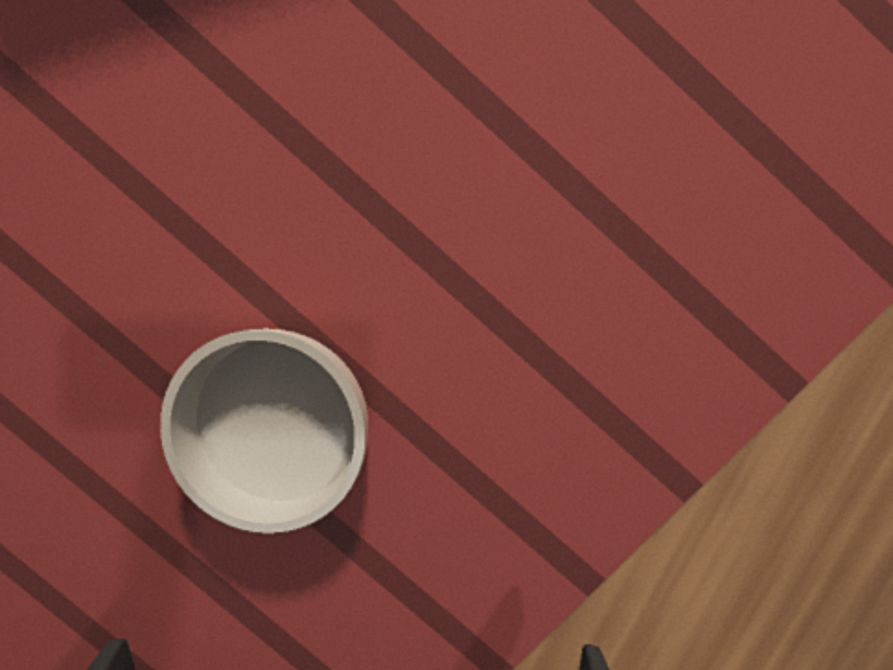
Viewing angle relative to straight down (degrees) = 6
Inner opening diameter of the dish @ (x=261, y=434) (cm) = 5
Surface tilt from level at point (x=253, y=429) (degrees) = 0
